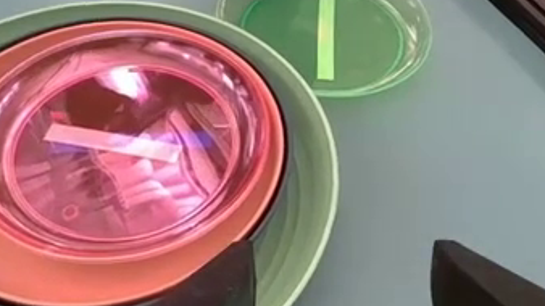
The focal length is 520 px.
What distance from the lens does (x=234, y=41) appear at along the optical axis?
0.327 metres

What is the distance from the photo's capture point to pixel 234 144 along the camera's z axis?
0.283 m

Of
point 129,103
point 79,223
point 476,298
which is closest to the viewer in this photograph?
point 476,298

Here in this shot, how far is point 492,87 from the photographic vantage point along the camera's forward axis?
1.198ft

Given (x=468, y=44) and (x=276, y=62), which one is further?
(x=468, y=44)

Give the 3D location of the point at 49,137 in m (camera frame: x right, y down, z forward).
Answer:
(-0.118, -0.008, 0.284)

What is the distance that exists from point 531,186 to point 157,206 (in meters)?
0.222

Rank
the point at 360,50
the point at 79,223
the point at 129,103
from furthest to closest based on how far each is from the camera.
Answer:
1. the point at 360,50
2. the point at 129,103
3. the point at 79,223

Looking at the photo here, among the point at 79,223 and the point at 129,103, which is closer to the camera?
the point at 79,223

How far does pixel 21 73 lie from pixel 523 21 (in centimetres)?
35.8

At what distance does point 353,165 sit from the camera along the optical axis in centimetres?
32.0

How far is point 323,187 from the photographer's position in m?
0.263

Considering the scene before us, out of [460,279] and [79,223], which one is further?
[79,223]

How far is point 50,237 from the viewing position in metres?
0.240

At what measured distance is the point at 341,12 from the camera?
0.407 metres

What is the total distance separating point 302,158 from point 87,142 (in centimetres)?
11.6

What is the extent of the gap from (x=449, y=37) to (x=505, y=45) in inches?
1.72

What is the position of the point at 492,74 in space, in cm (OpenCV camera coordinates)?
(15.7, -5.5, 37.3)

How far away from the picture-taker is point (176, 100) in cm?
30.7

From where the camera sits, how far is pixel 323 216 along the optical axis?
0.250 meters

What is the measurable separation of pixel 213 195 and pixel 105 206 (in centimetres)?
5.4

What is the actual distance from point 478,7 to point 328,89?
0.161m

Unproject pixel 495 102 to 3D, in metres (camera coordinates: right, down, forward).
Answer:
(0.153, -0.035, 0.358)
